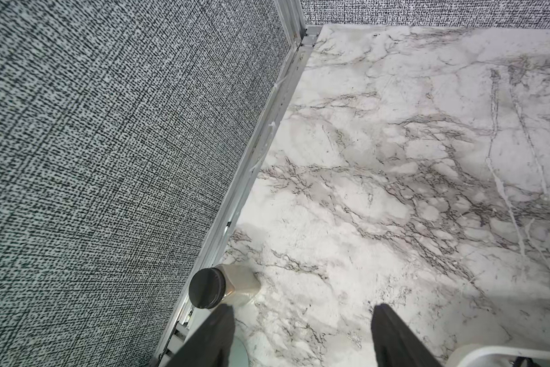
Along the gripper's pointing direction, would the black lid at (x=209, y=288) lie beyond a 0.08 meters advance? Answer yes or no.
yes
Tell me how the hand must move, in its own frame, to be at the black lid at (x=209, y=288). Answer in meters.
0.102 meters left, then 0.125 meters down, then 0.118 meters forward
